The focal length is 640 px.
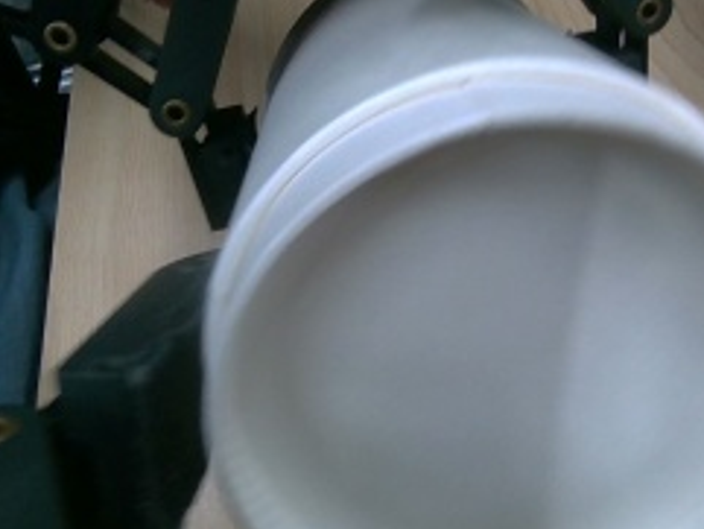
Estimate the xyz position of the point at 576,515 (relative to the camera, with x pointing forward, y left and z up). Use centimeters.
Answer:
(7.1, -2.6, -2.9)

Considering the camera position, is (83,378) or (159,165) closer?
(83,378)

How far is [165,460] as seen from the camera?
2.81 inches

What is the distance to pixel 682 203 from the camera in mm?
58

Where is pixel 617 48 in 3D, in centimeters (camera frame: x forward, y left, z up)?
(12.8, -5.6, 4.5)

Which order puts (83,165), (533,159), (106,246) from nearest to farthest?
(533,159) < (106,246) < (83,165)

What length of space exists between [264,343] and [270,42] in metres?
0.235

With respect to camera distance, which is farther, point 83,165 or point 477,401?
point 83,165

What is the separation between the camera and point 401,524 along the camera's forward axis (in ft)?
0.238

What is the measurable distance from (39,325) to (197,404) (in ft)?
0.621

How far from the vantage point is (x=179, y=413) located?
7.4 centimetres

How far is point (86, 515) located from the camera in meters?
0.071

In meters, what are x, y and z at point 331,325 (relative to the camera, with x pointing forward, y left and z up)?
(0.065, 0.002, -0.006)

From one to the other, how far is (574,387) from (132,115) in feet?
0.825

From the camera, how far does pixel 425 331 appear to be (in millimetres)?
65

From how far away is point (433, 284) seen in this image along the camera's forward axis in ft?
0.205

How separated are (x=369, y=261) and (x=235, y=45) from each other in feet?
0.798

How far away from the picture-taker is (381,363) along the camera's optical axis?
6.6cm

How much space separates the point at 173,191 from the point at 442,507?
203mm

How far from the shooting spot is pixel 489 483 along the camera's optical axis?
0.070 m

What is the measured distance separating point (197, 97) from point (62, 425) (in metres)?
0.074

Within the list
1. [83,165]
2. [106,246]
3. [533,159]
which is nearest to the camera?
[533,159]

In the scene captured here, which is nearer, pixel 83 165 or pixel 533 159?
pixel 533 159
